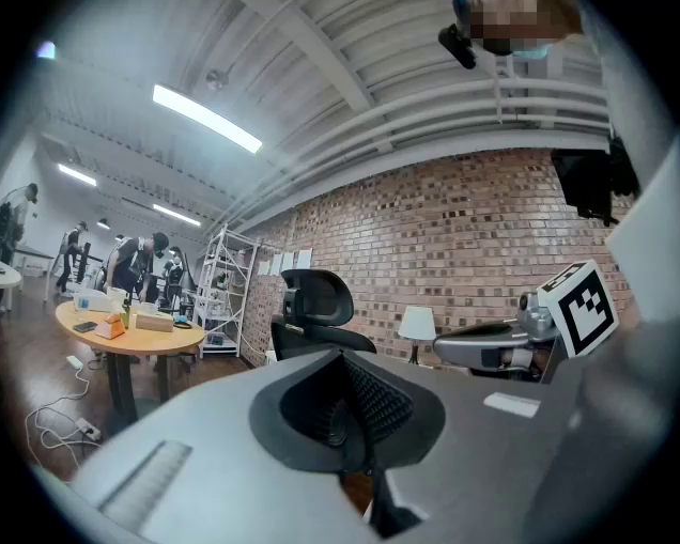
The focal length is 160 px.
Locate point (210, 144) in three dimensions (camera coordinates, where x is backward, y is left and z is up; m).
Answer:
(-1.593, 1.893, 1.865)

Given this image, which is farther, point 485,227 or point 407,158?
point 407,158

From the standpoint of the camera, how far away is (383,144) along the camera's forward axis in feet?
4.406

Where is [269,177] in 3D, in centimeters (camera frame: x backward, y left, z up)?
(-194.7, 96.7, 130.6)

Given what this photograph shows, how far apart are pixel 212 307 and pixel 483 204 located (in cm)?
323.1

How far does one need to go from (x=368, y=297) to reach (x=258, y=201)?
243.2 cm

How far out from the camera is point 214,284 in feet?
6.764

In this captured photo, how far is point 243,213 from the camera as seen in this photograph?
111.23 inches

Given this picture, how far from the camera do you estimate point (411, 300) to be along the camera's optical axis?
3.316 ft

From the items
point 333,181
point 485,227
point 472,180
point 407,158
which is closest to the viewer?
point 485,227

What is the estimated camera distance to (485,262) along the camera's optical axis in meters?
0.785

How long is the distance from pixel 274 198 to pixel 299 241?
1.282 m

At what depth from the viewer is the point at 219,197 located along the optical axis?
2.790 meters

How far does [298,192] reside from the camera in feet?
7.218

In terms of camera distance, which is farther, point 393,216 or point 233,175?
point 233,175

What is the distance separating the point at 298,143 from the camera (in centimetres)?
172.3

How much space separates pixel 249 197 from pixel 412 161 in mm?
2478

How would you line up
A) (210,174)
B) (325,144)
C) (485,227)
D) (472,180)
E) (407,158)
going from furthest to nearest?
(210,174)
(325,144)
(407,158)
(472,180)
(485,227)

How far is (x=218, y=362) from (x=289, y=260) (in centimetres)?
176.0

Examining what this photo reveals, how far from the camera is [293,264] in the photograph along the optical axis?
181.5cm

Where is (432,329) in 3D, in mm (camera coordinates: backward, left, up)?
(-775, -498, -311)

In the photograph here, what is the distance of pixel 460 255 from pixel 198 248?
7038 mm
